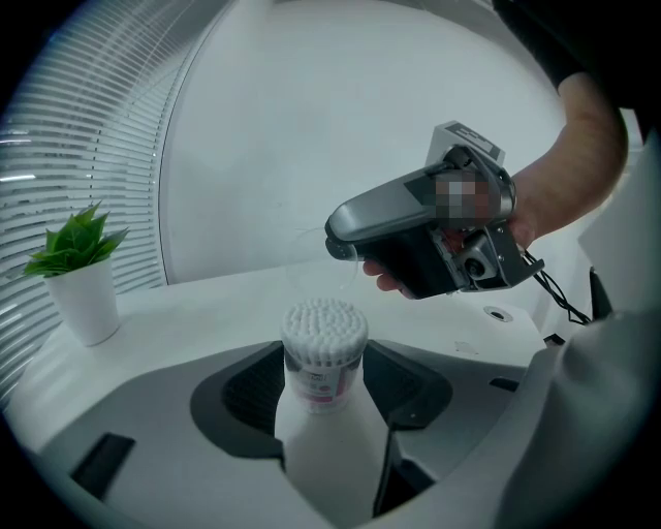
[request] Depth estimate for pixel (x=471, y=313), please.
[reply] 0.230 metres
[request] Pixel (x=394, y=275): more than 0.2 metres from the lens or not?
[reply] nope
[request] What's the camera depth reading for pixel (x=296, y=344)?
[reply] 0.075 metres
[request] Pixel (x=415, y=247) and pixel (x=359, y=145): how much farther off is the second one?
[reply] 0.442 metres
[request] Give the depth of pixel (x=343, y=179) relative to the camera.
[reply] 0.595 metres
